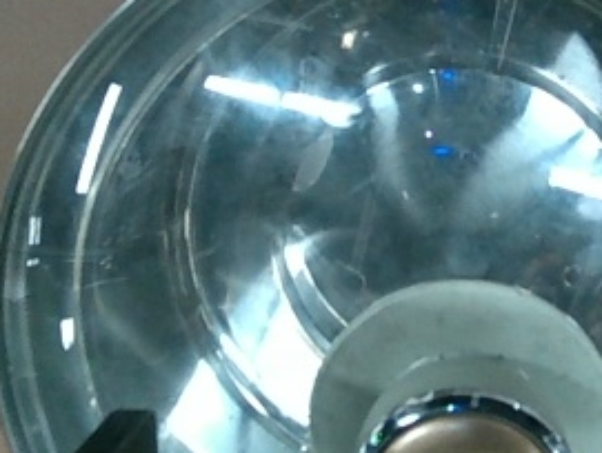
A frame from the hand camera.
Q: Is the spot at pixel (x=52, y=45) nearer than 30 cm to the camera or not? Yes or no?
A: no
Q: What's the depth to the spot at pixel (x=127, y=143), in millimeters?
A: approximately 223 mm
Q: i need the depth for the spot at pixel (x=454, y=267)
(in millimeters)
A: approximately 284 mm
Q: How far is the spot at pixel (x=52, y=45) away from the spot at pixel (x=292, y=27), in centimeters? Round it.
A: approximately 16 cm
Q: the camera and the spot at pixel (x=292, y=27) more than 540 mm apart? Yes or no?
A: no
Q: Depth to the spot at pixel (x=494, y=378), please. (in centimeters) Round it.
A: approximately 16 cm
